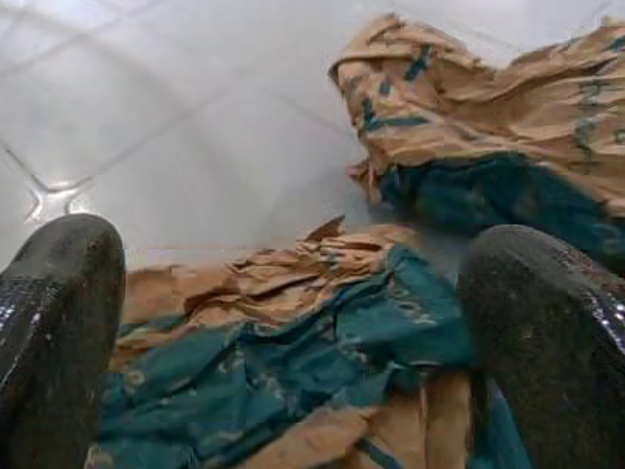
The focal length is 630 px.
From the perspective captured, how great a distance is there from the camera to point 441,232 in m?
0.197

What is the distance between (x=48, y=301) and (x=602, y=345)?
6.2 centimetres

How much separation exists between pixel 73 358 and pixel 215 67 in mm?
249

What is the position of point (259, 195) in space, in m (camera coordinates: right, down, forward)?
(-0.019, -0.014, 0.223)

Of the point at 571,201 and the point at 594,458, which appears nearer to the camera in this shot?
the point at 594,458

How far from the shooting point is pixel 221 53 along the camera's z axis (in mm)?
311

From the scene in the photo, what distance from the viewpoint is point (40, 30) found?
1.145 feet

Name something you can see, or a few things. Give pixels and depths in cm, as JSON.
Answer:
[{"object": "teal-and-brown wrapper", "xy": [277, 370], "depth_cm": 13.2}]

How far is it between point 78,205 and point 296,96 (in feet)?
0.346

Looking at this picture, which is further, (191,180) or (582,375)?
(191,180)

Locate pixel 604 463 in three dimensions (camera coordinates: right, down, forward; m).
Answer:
(0.031, 0.025, 0.072)

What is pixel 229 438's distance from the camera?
12.0 cm

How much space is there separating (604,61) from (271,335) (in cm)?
15.6

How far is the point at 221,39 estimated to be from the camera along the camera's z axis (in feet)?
1.062

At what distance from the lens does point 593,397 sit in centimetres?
7.4

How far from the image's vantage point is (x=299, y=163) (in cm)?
23.6

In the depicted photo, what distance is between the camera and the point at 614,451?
71 mm

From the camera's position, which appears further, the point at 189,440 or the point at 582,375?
the point at 189,440
